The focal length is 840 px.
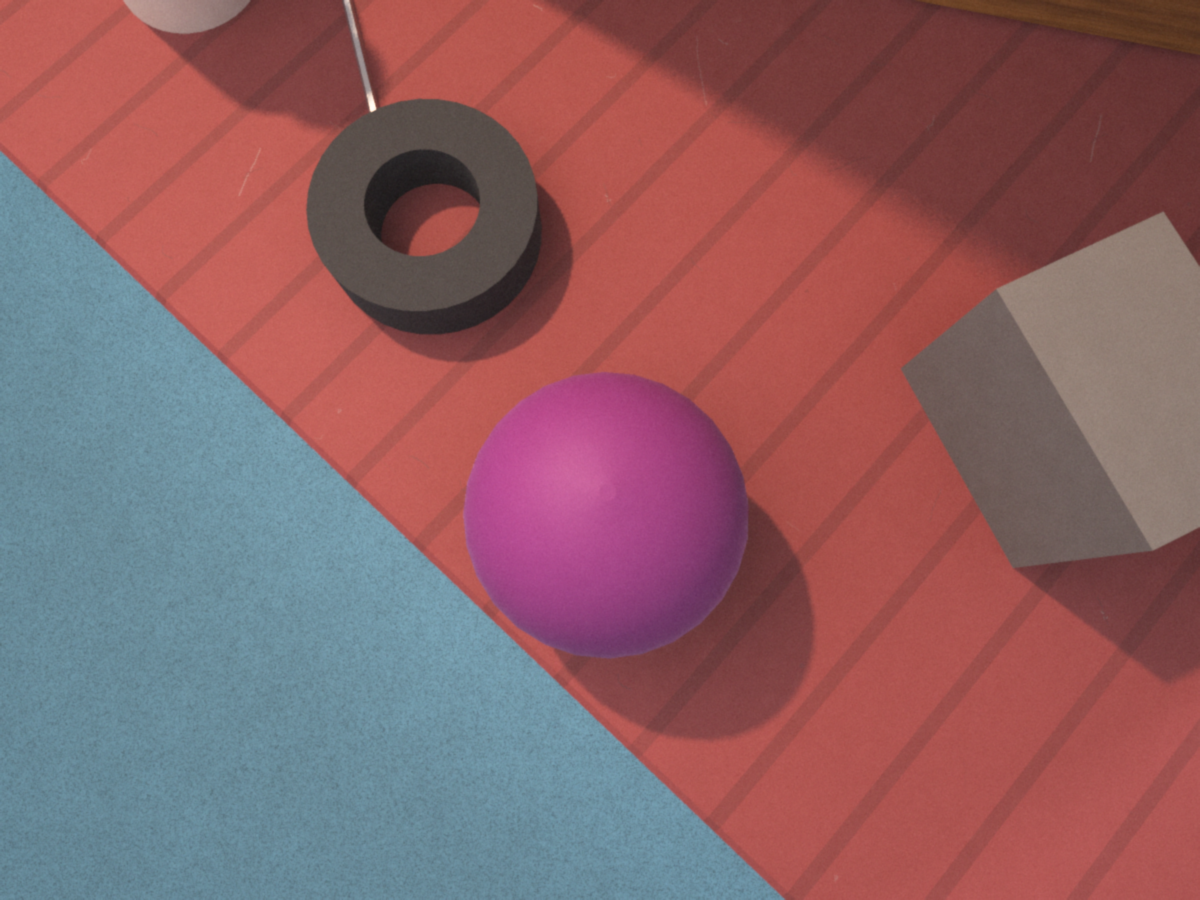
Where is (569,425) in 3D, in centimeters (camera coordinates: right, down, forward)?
(-0.6, -0.5, 17.3)

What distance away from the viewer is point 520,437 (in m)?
0.177

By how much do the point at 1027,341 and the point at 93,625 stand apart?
1192 mm

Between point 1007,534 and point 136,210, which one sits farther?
point 136,210

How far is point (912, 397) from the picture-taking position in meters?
0.239

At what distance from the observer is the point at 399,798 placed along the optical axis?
1.036 metres

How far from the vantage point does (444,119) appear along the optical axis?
0.771ft

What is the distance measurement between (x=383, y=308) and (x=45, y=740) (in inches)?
43.95

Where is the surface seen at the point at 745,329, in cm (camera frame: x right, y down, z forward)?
(4.2, -3.5, 24.3)

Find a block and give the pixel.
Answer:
(1078, 400)

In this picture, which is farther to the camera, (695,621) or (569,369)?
(569,369)

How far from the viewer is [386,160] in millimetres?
232

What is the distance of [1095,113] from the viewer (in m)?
0.257

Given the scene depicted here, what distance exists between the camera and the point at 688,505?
0.556 feet

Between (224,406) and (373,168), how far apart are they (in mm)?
1008

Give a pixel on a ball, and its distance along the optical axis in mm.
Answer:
[606, 515], 165 mm

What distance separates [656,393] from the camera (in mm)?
183

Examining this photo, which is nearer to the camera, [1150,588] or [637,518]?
[637,518]

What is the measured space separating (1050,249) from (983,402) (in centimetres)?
7.4
